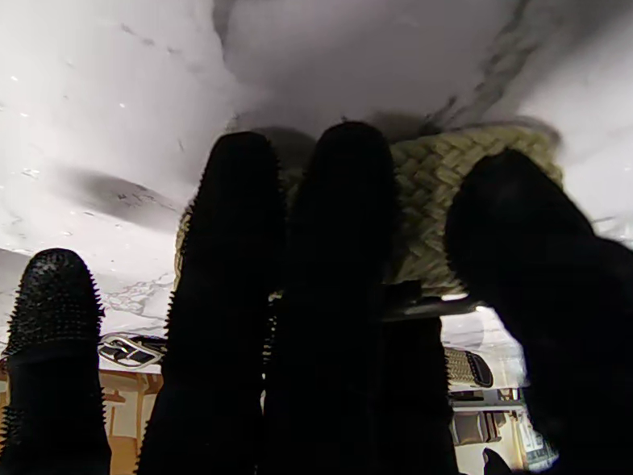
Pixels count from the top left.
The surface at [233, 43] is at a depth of 80 millimetres.
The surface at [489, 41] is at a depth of 85 millimetres.
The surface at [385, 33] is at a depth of 81 millimetres.
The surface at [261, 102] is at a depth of 95 millimetres.
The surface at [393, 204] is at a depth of 90 millimetres.
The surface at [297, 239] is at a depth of 81 millimetres.
